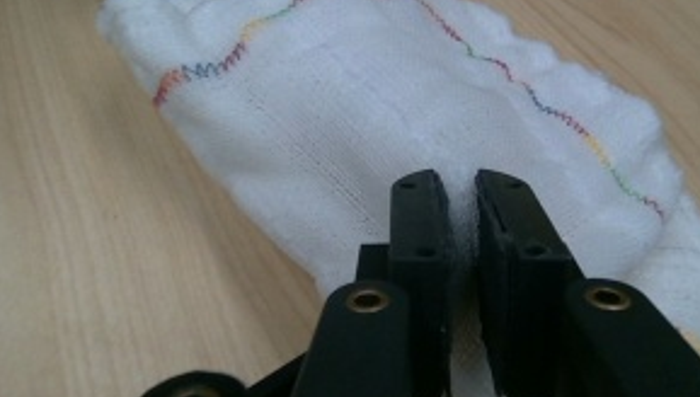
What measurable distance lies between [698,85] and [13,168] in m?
0.244

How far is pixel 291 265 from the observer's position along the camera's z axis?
0.156 meters

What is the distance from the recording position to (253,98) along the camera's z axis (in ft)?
0.449

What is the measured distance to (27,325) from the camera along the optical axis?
14.7 centimetres

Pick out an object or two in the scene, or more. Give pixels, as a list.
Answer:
- hems (408, 3)

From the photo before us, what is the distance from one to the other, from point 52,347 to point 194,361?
3.6 centimetres

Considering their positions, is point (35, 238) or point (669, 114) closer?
point (35, 238)

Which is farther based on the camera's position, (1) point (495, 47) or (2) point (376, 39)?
(1) point (495, 47)

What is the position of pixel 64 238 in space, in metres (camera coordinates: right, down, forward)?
(-0.079, 0.011, 0.158)

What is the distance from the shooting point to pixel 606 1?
8.55 inches

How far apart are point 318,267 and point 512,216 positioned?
0.193 ft

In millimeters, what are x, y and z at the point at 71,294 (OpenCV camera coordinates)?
(-73, 25, 151)

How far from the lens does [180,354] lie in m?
0.144

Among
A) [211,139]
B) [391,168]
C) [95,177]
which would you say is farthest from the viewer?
[95,177]

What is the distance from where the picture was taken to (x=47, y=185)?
6.55 inches

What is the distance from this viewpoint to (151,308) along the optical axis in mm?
149

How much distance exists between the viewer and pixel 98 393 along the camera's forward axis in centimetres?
13.9

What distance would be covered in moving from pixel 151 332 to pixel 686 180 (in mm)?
177
